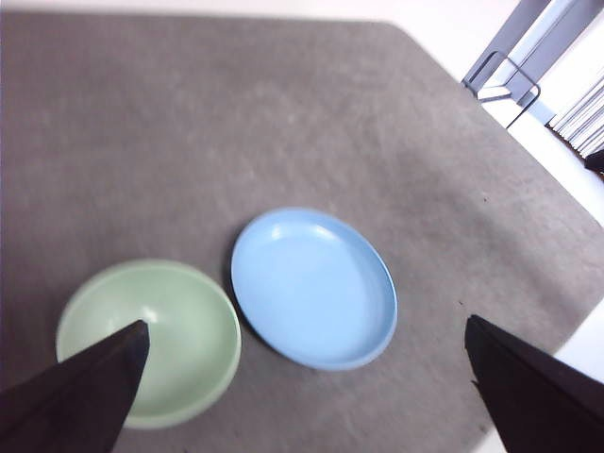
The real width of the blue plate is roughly 7.9 inches.
